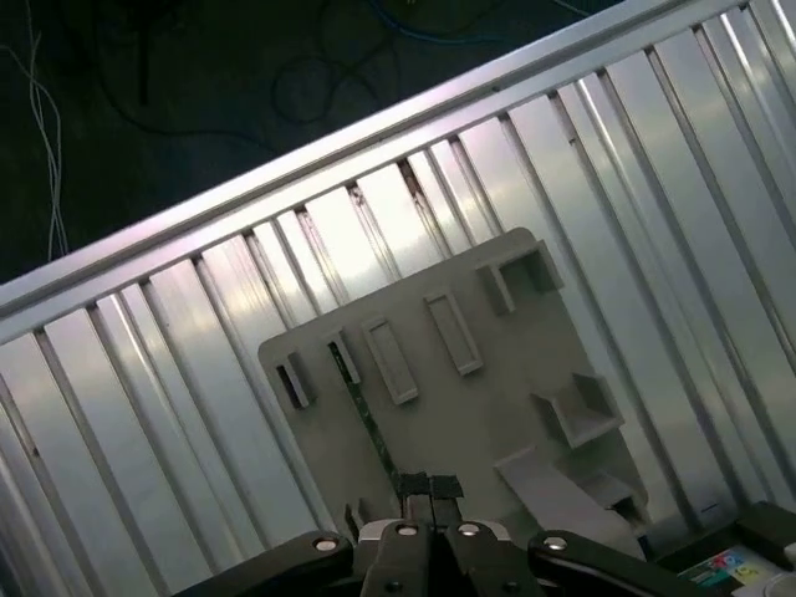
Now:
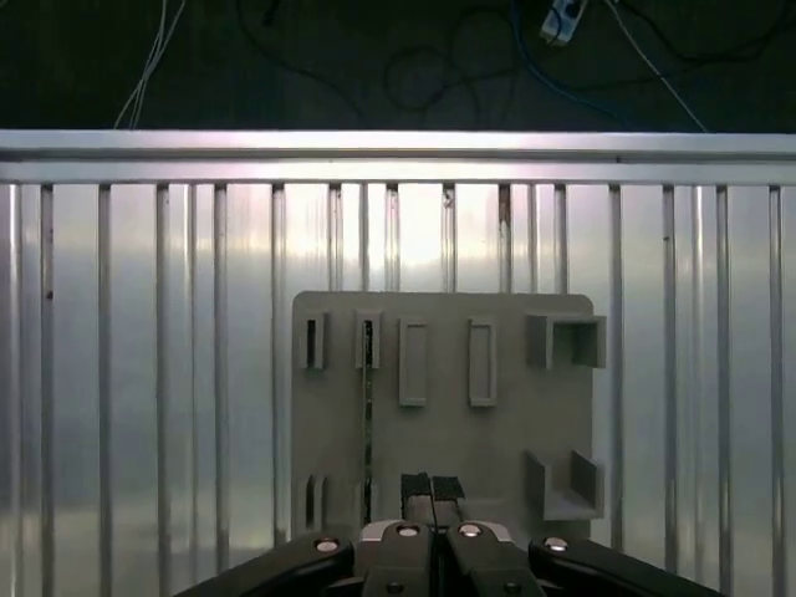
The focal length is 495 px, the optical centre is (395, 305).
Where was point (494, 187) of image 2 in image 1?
[393, 166]
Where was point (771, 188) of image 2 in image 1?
[646, 51]
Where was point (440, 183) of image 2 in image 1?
[342, 186]
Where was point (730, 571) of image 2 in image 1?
[766, 414]
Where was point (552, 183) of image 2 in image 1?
[445, 138]
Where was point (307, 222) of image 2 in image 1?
[238, 277]
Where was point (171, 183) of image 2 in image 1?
[97, 300]
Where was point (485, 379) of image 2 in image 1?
[464, 346]
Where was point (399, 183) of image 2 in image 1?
[305, 203]
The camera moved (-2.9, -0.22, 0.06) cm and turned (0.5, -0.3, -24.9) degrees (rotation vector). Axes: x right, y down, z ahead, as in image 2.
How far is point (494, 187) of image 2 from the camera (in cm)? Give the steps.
Match in image 1: (393, 166)
Lens distortion: small
With the camera's turn undone = (393, 166) rotated by (-0.5, 0.3, 24.9) degrees = (453, 183)
Shift in x = 453 − 494 = -41 px
Pixels from centre = 453 − 395 = 58 px
Depth = (focal length × move right − pixels from centre × move ahead) ÷ shift = (495 × (-2.9) − 58 × 0.06) ÷ (-41) = (-1435.5 − 3.48) ÷ (-41) = -1438.98 ÷ (-41) = 35.1 cm
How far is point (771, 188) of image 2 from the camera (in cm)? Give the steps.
Match in image 1: (646, 51)
Lens distortion: small
With the camera's turn undone = (646, 51) rotated by (-0.5, 0.3, 24.9) degrees = (731, 185)
Shift in x = 731 − 771 = -40 px
Pixels from centre = 731 − 395 = 336 px
Depth = (focal length × move right − pixels from centre × move ahead) ÷ shift = (495 × (-2.9) − 336 × 0.06) ÷ (-40) = (-1435.5 − 20.16) ÷ (-40) = -1455.66 ÷ (-40) = 36.4 cm
